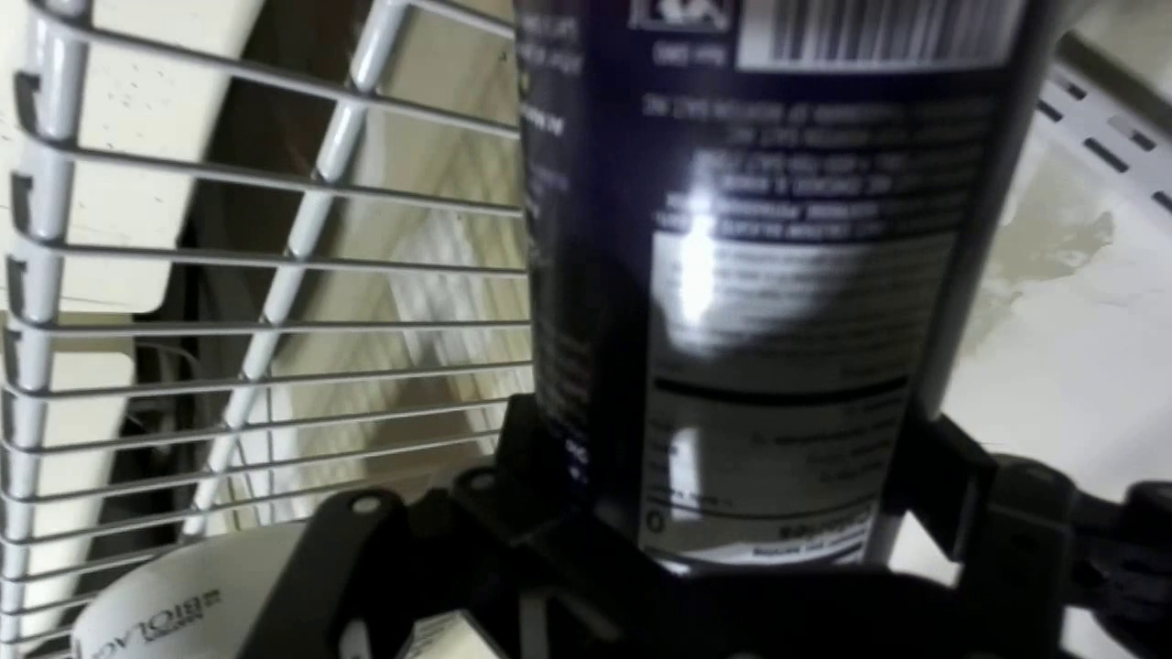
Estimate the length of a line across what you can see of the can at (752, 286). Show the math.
Physical size ≈ 7.0 cm
Endpoints: (531, 286), (975, 286)
Size in the image = 975 - 531 = 444 px
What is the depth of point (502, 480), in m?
0.12
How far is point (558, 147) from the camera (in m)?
0.10
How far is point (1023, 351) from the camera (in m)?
0.29
